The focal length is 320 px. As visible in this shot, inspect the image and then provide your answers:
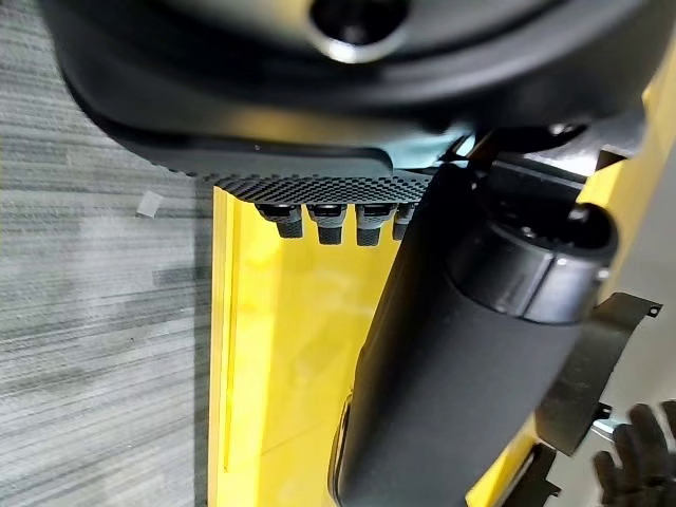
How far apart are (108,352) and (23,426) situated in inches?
6.04

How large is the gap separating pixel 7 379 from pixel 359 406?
0.644 m

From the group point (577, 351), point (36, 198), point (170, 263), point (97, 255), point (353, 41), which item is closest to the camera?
point (353, 41)

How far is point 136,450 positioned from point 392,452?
30.17 inches

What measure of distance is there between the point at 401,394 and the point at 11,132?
22.79 inches

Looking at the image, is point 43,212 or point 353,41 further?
point 43,212

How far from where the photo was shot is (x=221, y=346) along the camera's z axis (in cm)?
48.4

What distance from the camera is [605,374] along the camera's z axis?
0.796 ft

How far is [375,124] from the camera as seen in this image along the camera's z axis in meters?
0.052

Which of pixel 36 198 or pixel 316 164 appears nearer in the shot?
pixel 316 164

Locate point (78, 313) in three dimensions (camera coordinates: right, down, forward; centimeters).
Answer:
(-42.7, 7.3, 49.0)

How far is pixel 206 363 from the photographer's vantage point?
658 mm

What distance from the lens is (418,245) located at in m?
0.061

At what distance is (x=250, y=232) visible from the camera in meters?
0.445

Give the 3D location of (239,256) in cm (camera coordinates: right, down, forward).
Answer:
(-16.2, -1.4, 44.5)

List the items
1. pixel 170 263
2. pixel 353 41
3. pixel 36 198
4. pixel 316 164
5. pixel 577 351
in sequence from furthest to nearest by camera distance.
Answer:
pixel 170 263 → pixel 36 198 → pixel 577 351 → pixel 316 164 → pixel 353 41

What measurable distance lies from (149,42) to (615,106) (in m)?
0.066

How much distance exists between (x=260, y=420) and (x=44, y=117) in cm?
55.0

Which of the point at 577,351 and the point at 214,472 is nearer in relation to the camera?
the point at 577,351

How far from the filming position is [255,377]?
53.2 cm

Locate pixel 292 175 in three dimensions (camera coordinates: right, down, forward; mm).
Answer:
(-15, -21, 75)

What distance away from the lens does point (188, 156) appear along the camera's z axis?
62mm

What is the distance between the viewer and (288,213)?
0.477 ft
